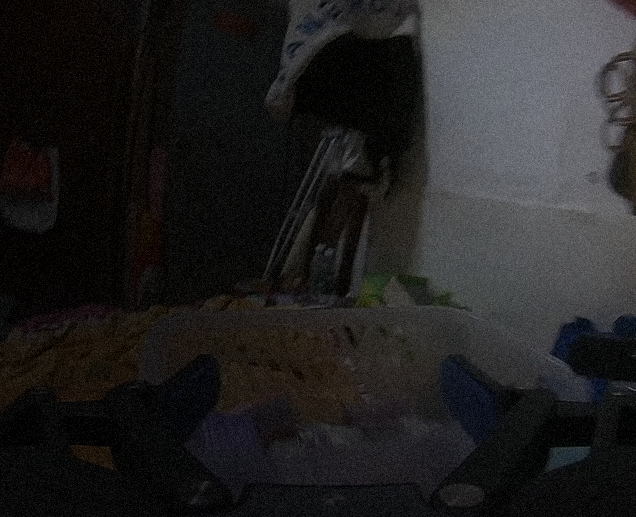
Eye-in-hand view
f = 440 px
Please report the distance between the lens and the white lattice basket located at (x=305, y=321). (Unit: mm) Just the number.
367
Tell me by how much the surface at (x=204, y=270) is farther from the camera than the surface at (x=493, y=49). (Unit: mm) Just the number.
1676
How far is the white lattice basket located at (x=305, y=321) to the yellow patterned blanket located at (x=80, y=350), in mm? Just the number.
876
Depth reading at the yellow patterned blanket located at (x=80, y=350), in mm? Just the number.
989
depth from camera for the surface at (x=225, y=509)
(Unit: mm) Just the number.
61
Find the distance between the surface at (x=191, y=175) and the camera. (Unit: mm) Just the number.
2589
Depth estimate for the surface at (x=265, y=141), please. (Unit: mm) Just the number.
2718
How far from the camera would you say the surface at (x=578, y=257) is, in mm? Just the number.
817
